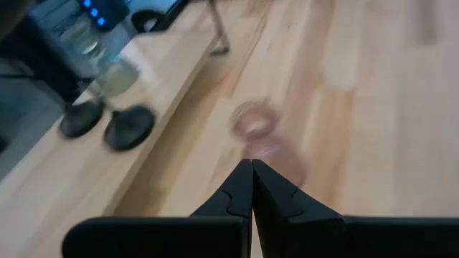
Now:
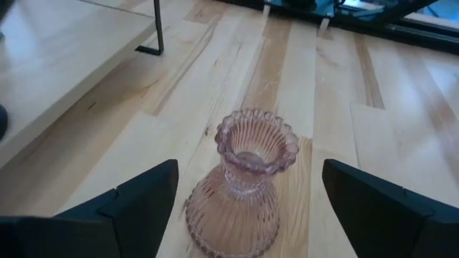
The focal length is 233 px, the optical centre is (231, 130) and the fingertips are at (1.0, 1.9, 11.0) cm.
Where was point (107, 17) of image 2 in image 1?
[186, 41]
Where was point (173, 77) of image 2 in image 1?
[239, 67]
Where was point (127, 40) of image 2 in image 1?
[201, 52]
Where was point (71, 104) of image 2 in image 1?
[180, 100]
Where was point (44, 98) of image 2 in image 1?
[168, 97]
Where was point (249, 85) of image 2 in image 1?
[299, 57]
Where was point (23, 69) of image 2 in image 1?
[154, 87]
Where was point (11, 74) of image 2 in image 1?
[150, 91]
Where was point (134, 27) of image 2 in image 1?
[204, 41]
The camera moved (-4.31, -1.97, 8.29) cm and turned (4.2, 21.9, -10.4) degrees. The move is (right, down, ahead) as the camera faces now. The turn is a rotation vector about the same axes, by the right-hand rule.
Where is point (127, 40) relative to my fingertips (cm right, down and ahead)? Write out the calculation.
In image 1: (201, 52)
Lens distortion: small
With the camera's turn undone = (201, 52) rotated by (-4.2, -21.9, 10.4) degrees = (119, 49)
Parallax in y = 49 − 40 = 9 px, too small to triangulate
Depth ≈ 23.7 cm
Right of the camera = (x − centre x) × depth ÷ focal length = (127 − 231) × 23.7 ÷ 233 = -10.6 cm
Down from the camera = (y − centre y) × depth ÷ focal length = (40 − 130) × 23.7 ÷ 233 = -9.2 cm
From the fingertips = (right, down, depth) − fingertips = (-10.6, -9.2, 23.7) − (1.0, 1.9, 11.0) = (-11.6, -11.1, 12.7) cm
Between the fingers? no
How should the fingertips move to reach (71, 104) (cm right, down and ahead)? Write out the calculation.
In image 1: (180, 100)
Lens distortion: small, but the shift is too small to rely on once the turn is undone
Depth ≈ 18.3 cm
Right of the camera = (x − centre x) × depth ÷ focal length = (71 − 231) × 18.3 ÷ 233 = -12.6 cm
Down from the camera = (y − centre y) × depth ÷ focal length = (104 − 130) × 18.3 ÷ 233 = -2.0 cm
From the fingertips = (right, down, depth) − fingertips = (-12.6, -2.0, 18.3) − (1.0, 1.9, 11.0) = (-13.6, -3.9, 7.3) cm
Between the fingers? no
